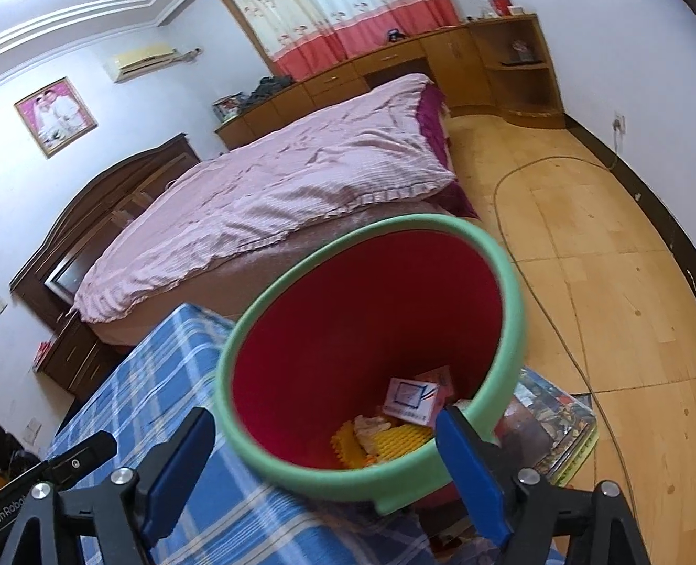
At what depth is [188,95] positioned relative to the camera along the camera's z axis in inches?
109.20

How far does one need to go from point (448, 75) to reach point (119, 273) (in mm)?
2702

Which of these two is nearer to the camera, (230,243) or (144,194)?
(230,243)

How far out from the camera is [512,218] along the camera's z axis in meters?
1.158

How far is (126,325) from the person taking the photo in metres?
1.234

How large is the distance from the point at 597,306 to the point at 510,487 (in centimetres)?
95.3

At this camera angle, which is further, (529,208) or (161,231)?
(161,231)

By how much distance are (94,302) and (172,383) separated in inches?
59.90

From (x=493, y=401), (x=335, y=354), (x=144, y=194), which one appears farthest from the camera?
(x=144, y=194)

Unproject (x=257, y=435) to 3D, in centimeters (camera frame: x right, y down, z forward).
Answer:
(-6.8, 11.5, 21.7)

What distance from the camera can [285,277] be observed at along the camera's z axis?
1.069ft

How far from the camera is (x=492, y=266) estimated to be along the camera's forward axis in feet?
0.661

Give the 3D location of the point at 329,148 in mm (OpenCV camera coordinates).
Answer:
(-44, -369, 832)

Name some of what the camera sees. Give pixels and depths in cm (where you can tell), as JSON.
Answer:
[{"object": "red bin", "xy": [365, 328], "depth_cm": 36.3}, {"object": "white printed card", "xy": [414, 397], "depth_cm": 34.5}, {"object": "cable", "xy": [558, 328]}, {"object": "blue plaid cloth", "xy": [270, 563], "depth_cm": 13.2}, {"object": "printed mat", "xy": [558, 432], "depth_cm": 29.6}]

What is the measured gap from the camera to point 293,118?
2837 mm

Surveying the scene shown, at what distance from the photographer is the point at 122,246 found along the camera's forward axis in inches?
63.16

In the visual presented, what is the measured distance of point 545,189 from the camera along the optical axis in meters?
1.219

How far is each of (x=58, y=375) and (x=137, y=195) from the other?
1518 millimetres
